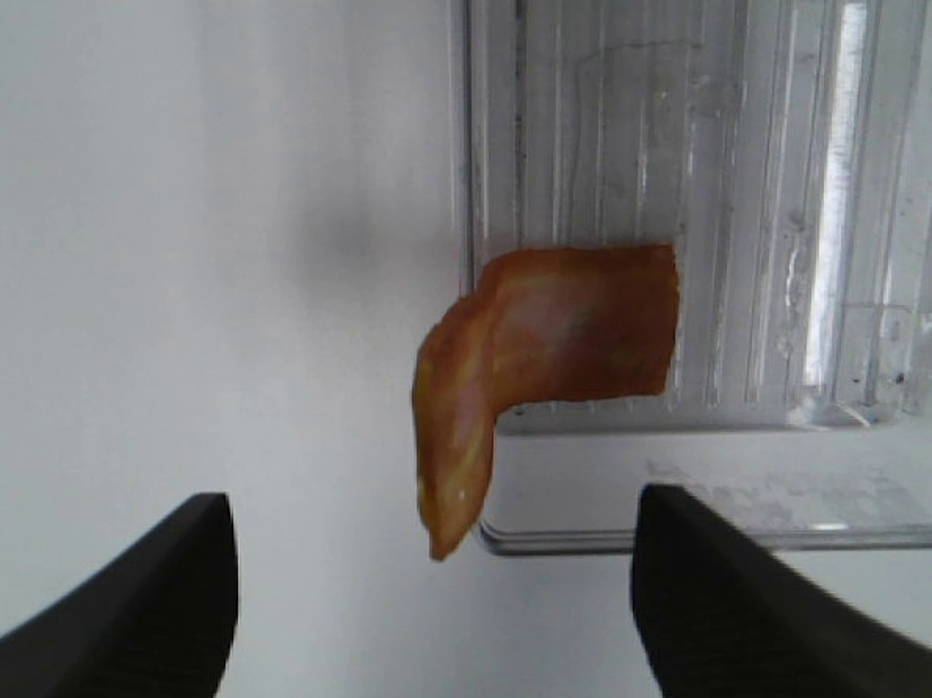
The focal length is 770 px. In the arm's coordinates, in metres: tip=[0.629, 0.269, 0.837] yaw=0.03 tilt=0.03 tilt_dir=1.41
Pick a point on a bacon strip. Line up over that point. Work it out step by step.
Bacon strip: pixel (559, 335)
Going straight down, the gripper lands at: (428, 491)
Error right in the picture ≈ 0.037 m
Error up in the picture ≈ 0.002 m
Picture right, in the arm's axes = (cos(yaw), sin(yaw)) = (cos(0.03), sin(0.03)) = (1.000, 0.030)
Picture up, in the arm's axes = (-sin(yaw), cos(yaw)) = (-0.030, 1.000)
Move = error right × picture right + error up × picture up = 0.037 × (1.000, 0.030) + 0.002 × (-0.030, 1.000) = (0.037, 0.003) m
New position = tip + move = (0.629, 0.269) + (0.037, 0.003) = (0.666, 0.272) m
Distance to move = √(0.037² + 0.003²) = 0.037 m
Lined up to begin with (within 0.02 m)? 0.037 ≥ 0.02, so no
